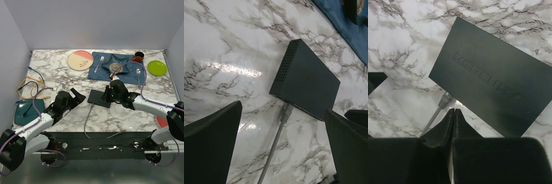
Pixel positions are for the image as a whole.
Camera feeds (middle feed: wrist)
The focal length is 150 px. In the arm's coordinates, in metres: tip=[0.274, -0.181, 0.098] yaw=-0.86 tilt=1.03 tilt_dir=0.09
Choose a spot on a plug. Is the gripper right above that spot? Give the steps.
Plug: pixel (286, 113)
Spot straight below the gripper: (243, 102)
Offset right in the picture ≈ 0.068 m
Offset up in the picture ≈ -0.024 m
Picture right, in the arm's axes = (cos(yaw), sin(yaw)) = (cos(-0.86), sin(-0.86)) = (0.652, -0.758)
Picture up, in the arm's axes = (-sin(yaw), cos(yaw)) = (0.758, 0.652)
Move = offset right × picture right + offset up × picture up = 0.068 × (0.652, -0.758) + (-0.024) × (0.758, 0.652) = (0.026, -0.067) m
New position = tip + move = (0.274, -0.181) + (0.026, -0.067) = (0.300, -0.248) m
Distance to move = √(0.026² + (-0.067)²) = 0.072 m
Lined up (within 0.02 m)? 0.072 ≥ 0.02, so no
